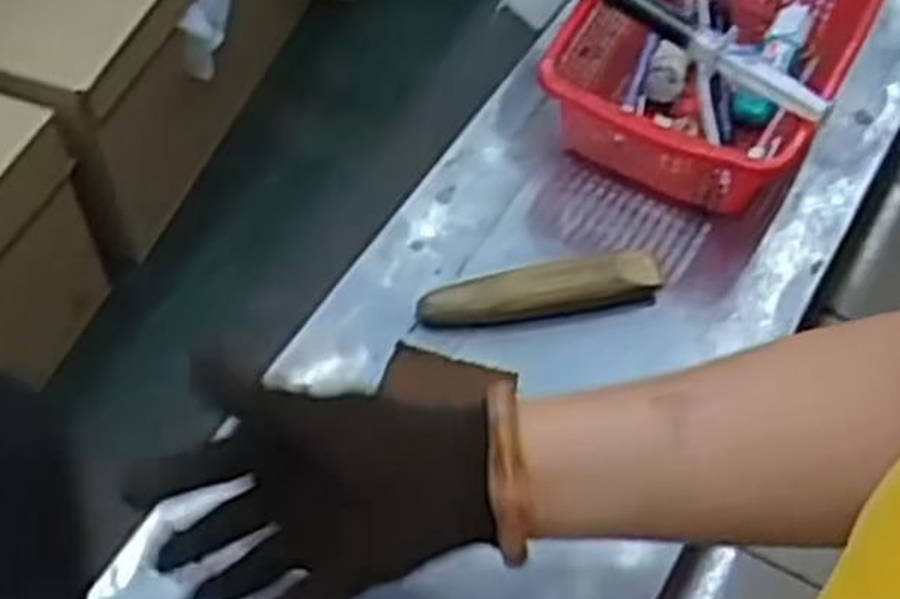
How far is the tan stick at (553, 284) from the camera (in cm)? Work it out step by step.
Endpoints: (415, 313), (661, 271)
Actual size ≈ 13.4 cm
Size in pixels = sqrt((661 - 415)^2 + (313 - 271)^2) = 250 px
Focal length ≈ 1160 px
Distance from the camera = focal length * actual size / size in pixels = 1160 * 13.4 / 250 = 62.2 cm
